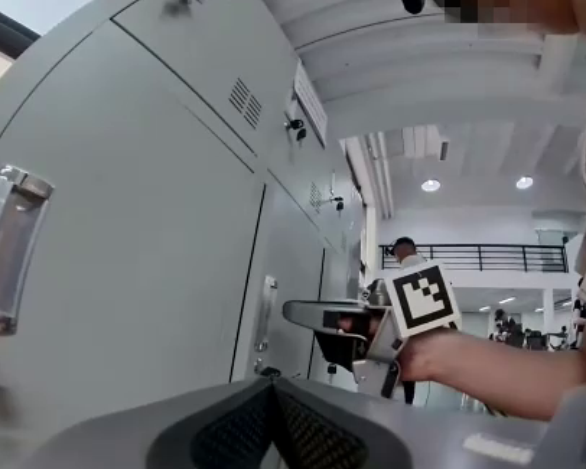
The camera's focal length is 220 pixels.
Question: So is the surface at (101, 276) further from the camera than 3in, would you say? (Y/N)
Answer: Y

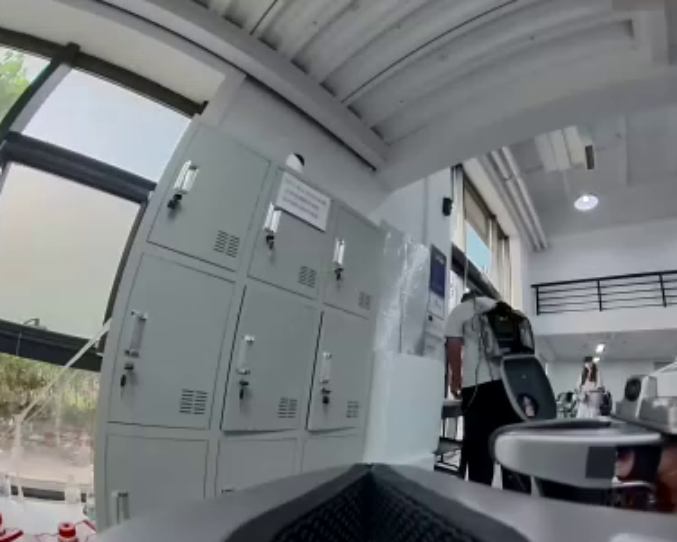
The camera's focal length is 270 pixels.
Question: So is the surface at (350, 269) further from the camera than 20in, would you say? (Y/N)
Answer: Y

